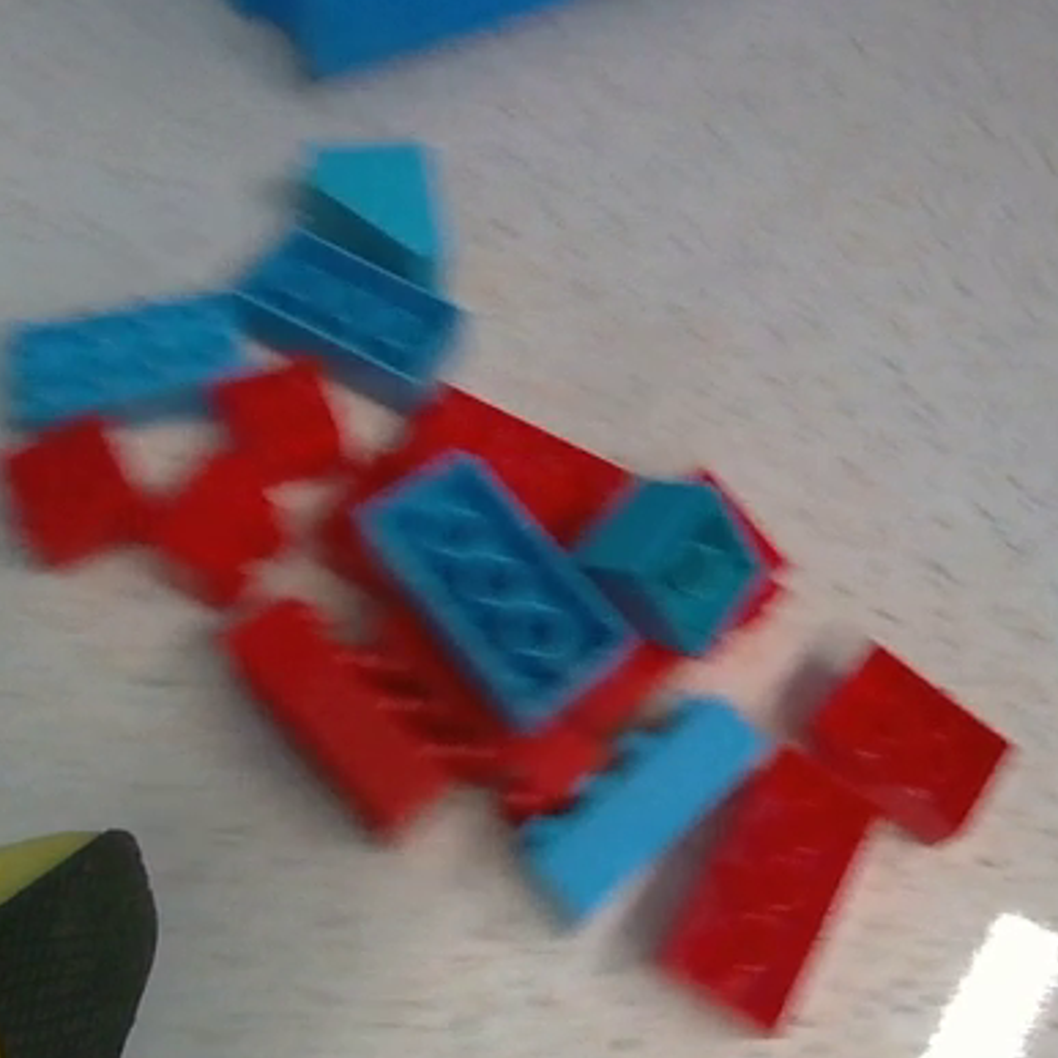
max dimension of the light blue brick @ (146, 359) = 62mm
the light blue brick @ (146, 359) - width = 33mm
